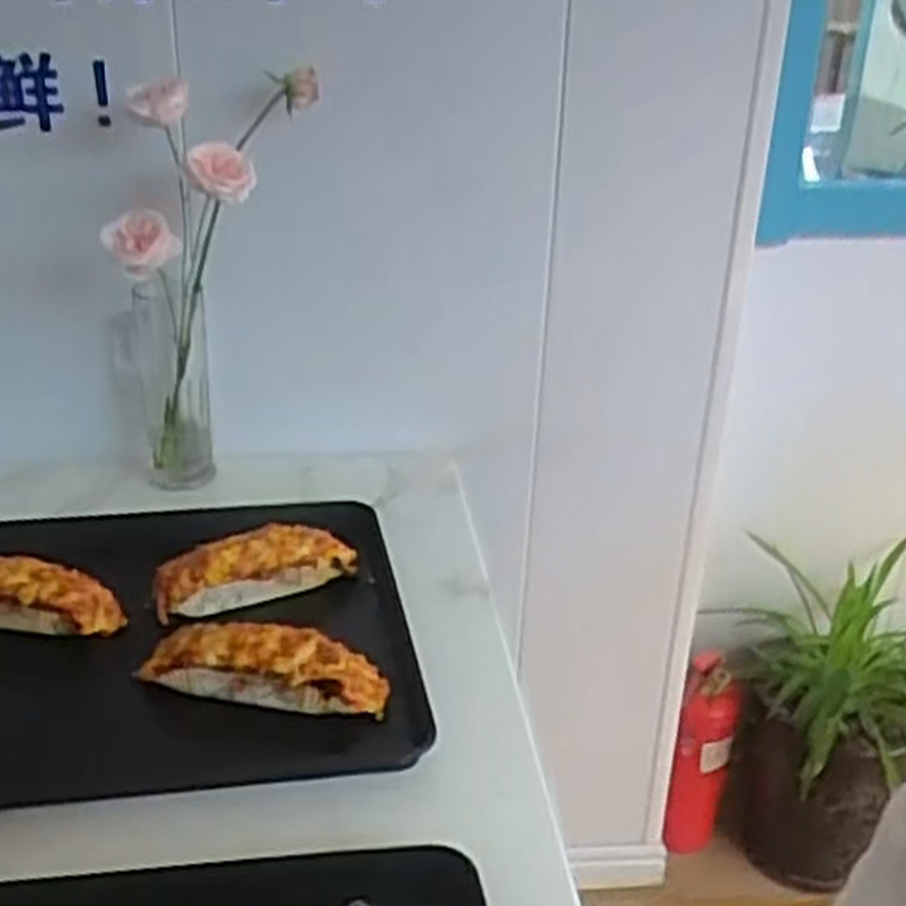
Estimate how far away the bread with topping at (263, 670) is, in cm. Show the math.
Endpoints: (151, 652), (391, 687)
Physical size ~ 20.5 cm
Size in pixels = sqrt((391 - 151)**2 + (687 - 652)**2) = 243 px
Focal length ~ 1130 px
Depth = focal length * physical size / size in pixels = 1130 * 20.5 / 243 = 95.3 cm
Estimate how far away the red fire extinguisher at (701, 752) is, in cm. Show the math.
Endpoints: (720, 651), (684, 854)
Physical size ~ 30.9 cm
Size in pixels = sqrt((720 - 684)**2 + (854 - 651)**2) = 206 px
Depth = focal length * physical size / size in pixels = 1130 * 30.9 / 206 = 169.5 cm
